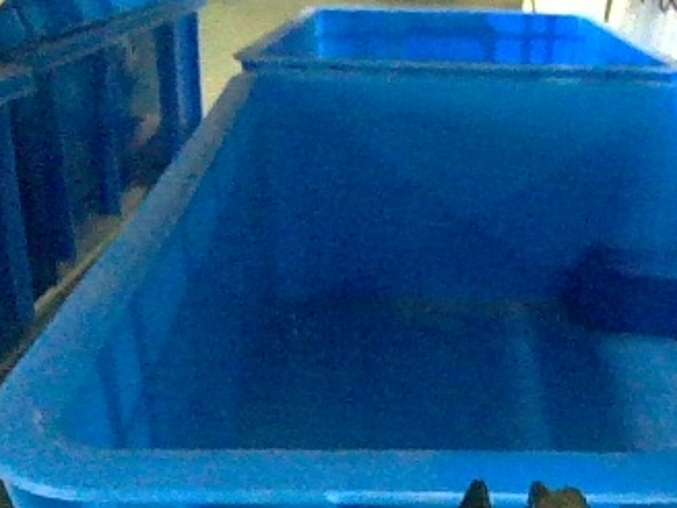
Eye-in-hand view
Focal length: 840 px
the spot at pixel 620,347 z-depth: 52.5 centimeters
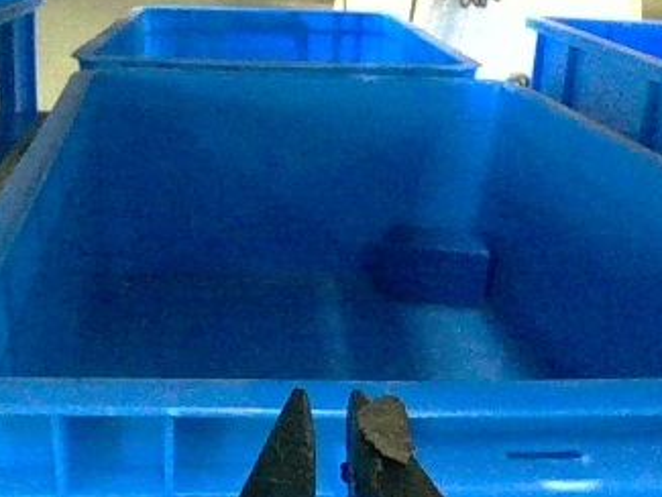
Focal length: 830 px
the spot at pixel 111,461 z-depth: 19.7 centimeters
